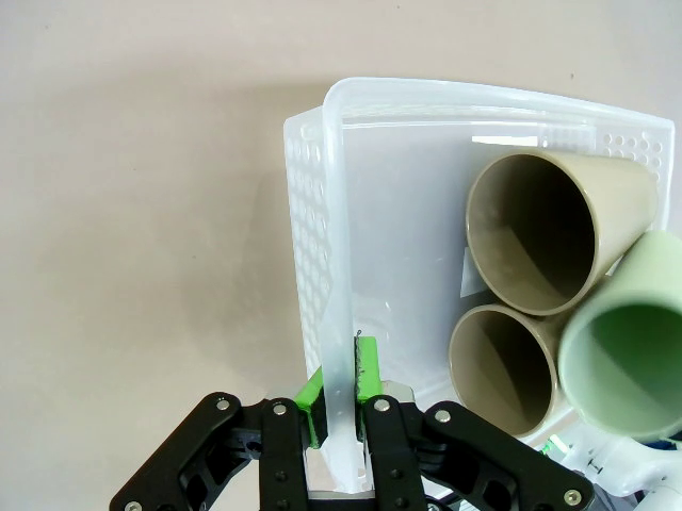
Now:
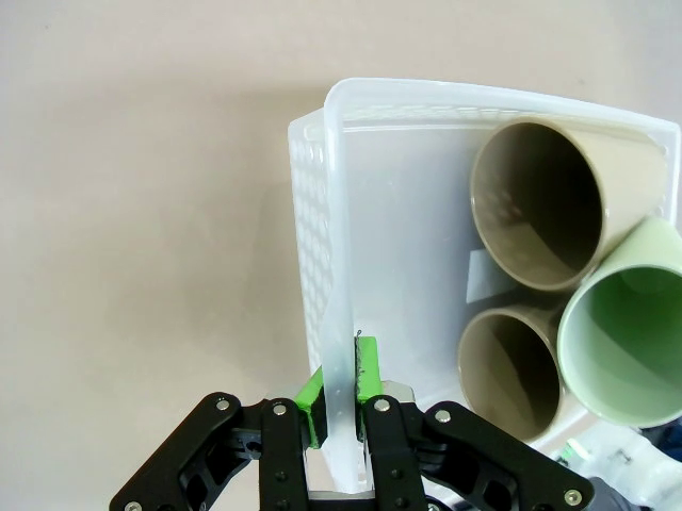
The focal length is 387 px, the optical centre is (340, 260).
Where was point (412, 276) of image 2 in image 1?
[407, 273]
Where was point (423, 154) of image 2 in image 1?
[419, 152]
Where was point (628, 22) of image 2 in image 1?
[622, 23]
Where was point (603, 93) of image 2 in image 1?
[597, 92]
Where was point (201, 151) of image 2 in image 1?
[196, 146]
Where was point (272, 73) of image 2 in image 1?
[269, 68]
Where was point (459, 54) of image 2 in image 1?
[457, 52]
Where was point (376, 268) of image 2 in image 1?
[371, 266]
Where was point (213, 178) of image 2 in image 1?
[207, 174]
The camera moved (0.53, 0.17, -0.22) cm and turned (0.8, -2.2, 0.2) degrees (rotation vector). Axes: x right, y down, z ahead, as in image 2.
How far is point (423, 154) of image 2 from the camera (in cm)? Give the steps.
Match in image 1: (419, 152)
Lens distortion: small
With the camera's turn undone = (419, 152) rotated by (-0.8, 2.2, -0.2) degrees = (434, 157)
Disparity in x = 434 - 423 = 11 px
Pixels from centre = 434 - 340 = 94 px
Depth = (focal length · move right - pixels from centre · move ahead) / disparity = (387 · 0.53 - 94 · (-0.22)) / 11 = (205.11 - (-20.68)) / 11 = 225.79 / 11 = 20.5 cm
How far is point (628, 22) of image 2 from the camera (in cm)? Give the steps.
Match in image 1: (622, 23)
Lens distortion: too large to triangulate
Depth by eye ≈ 24.0 cm
